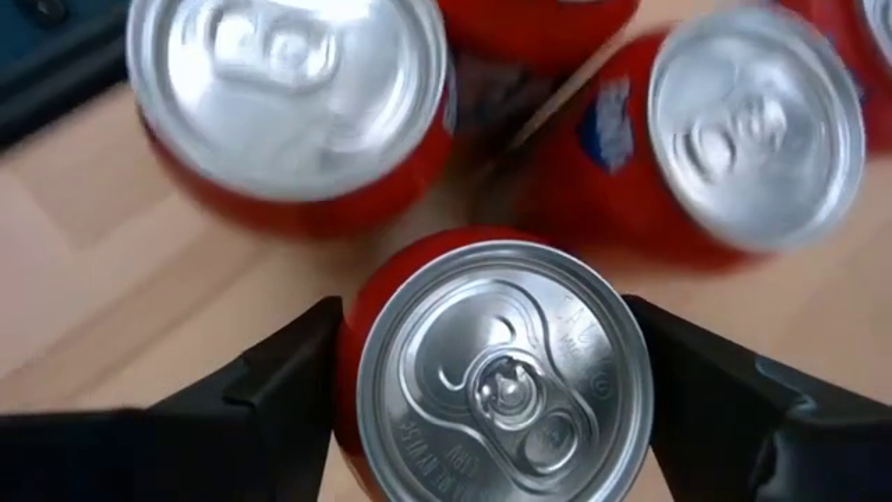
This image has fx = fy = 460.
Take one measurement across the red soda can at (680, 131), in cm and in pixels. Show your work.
Physical size ≈ 5.3 cm
Edges: (654, 32), (716, 265)
Size in the image = √((716 - 654)² + (265 - 32)²) = 241 px
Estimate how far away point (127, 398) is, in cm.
17.6
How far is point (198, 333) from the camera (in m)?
0.183
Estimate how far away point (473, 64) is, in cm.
11.0
